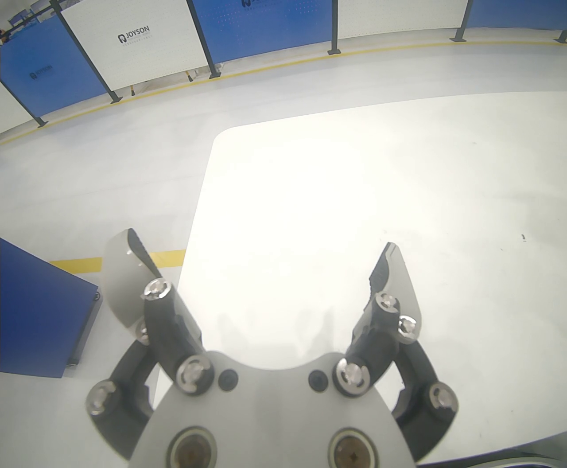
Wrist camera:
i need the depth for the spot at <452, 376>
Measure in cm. 19.6 cm.
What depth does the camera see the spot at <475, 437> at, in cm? Approximately 16.6 cm.
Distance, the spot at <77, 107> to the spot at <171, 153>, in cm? About 297.5 cm.
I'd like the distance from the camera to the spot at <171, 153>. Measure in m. Close to 1.879 m.
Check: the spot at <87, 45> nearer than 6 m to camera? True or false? True
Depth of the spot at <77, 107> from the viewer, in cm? Around 320.3 cm.
